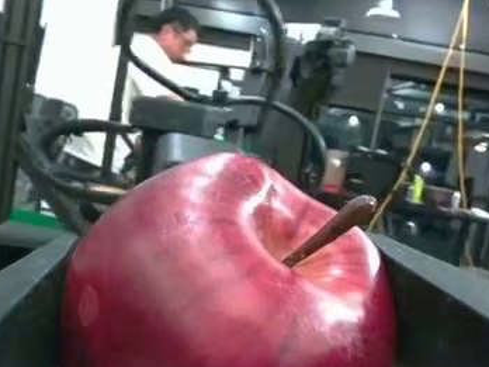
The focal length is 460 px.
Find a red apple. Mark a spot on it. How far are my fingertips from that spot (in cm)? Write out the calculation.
Where the fingertips would meet: pixel (232, 258), depth ≈ 10.9 cm
Red apple: pixel (225, 345), depth ≈ 6.7 cm
Forward = object depth - fingertip depth = 6.7 - 10.9 = -4.2 cm
Right of the fingertips ≈ -0.5 cm
Down from the fingertips ≈ 0.6 cm
Total distance = √(forward² + right² + down²) = √((-4.2)² + (-0.5)² + 0.6²) = 4.3 cm
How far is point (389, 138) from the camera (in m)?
4.248
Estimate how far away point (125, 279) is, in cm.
7.4
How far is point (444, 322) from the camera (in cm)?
8.1
